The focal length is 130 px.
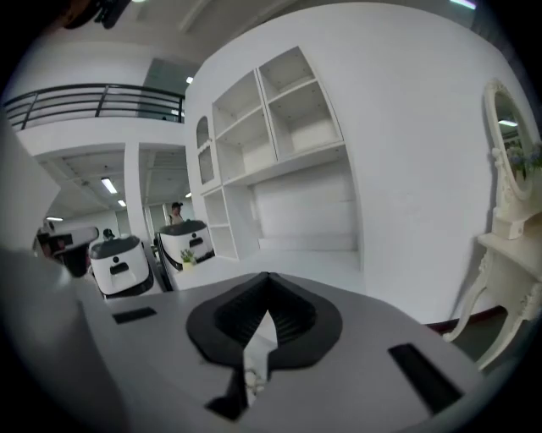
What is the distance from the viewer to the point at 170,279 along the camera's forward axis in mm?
1120

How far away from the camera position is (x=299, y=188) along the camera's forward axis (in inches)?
31.39

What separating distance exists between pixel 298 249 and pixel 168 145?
242.7 centimetres

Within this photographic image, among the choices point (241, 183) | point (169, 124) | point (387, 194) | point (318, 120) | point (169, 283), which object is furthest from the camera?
point (169, 124)

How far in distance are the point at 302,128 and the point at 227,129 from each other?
458 millimetres

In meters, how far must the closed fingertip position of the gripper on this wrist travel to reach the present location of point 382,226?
0.522

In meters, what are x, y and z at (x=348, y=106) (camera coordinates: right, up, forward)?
(0.322, 0.437, 0.387)

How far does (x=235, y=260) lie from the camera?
82.4 centimetres

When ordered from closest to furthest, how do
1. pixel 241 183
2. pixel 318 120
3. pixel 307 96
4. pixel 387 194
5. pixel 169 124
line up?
pixel 387 194 < pixel 307 96 < pixel 318 120 < pixel 241 183 < pixel 169 124

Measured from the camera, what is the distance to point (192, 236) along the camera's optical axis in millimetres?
1221

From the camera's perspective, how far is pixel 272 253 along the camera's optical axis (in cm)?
85.8

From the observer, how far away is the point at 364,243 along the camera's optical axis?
43.8 cm

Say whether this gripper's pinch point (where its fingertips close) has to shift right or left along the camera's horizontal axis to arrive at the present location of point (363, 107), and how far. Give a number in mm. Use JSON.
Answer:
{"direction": "right", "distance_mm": 380}

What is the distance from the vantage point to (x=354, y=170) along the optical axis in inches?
15.74

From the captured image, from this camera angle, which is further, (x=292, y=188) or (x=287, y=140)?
(x=292, y=188)

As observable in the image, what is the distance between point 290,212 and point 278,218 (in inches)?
4.57

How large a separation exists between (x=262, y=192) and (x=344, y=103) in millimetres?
755

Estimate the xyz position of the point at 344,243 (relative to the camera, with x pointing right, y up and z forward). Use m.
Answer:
(0.421, -0.178, 0.659)

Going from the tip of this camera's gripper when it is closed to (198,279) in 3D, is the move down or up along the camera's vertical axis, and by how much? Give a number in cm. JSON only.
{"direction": "down", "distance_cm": 32.6}

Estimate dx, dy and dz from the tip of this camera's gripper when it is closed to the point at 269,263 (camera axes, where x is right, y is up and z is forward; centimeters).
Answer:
(0.4, -24.0, 60.3)

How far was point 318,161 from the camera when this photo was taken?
614mm

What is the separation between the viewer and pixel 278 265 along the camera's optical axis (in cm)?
67.5

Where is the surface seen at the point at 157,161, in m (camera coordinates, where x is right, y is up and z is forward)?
(-2.452, 1.133, 2.148)

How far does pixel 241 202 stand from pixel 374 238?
2.583ft

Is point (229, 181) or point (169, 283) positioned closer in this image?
point (229, 181)

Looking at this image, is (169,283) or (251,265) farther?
(169,283)

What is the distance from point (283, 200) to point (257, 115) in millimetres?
549
